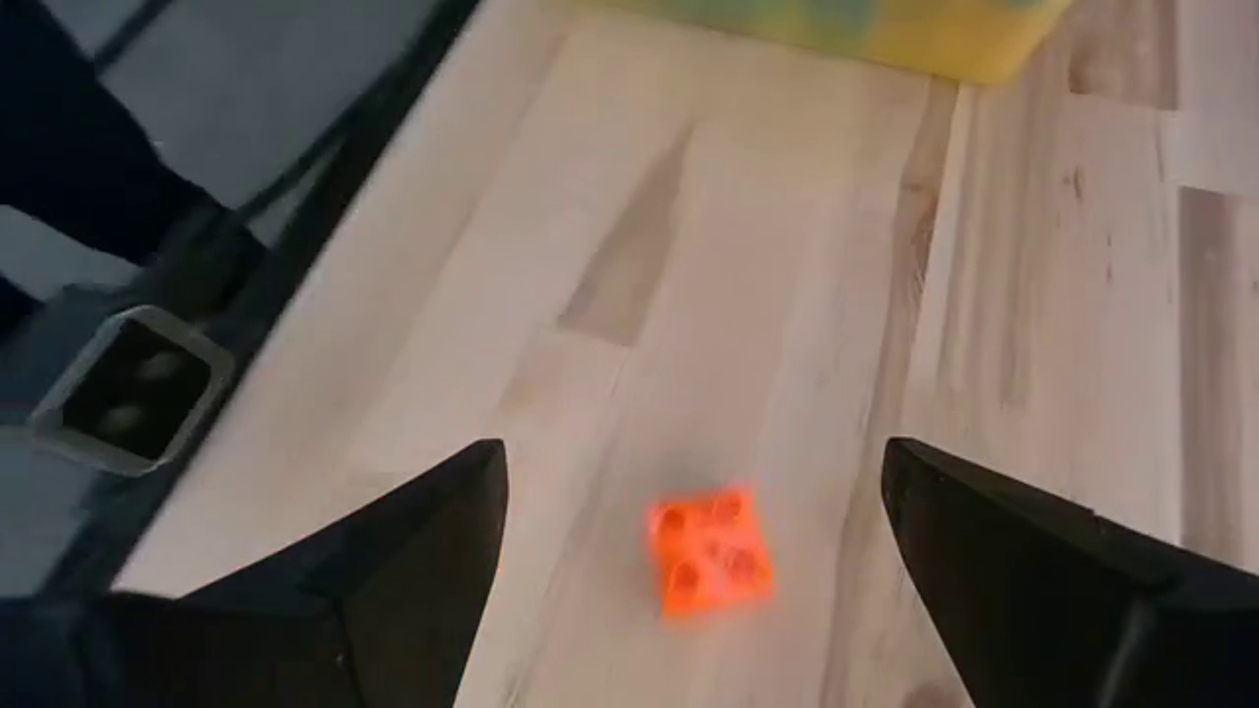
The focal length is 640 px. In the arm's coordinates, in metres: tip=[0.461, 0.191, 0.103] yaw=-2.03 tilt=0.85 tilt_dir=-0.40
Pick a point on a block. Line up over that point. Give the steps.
Block: at (707, 551)
Spot straight below the gripper: (699, 554)
Error right in the image ≈ 0.002 m
Error up in the image ≈ 0.001 m
Image right, in the arm's axes = (cos(yaw), sin(yaw)) = (cos(-2.03), sin(-2.03)) = (-0.443, -0.896)
Image up, in the arm's axes = (-sin(yaw), cos(yaw)) = (0.896, -0.443)
Move = error right · image right + error up · image up = 0.002 · (-0.443, -0.896) + 0.001 · (0.896, -0.443) = (0.000, -0.002) m
Goal = tip + move = (0.461, 0.191) + (0.000, -0.002) = (0.461, 0.189) m
Length of the move = √(0.000² + (-0.002)²) = 0.002 m
Lined up already (within 0.02 m)? 0.002 < 0.02, so yes
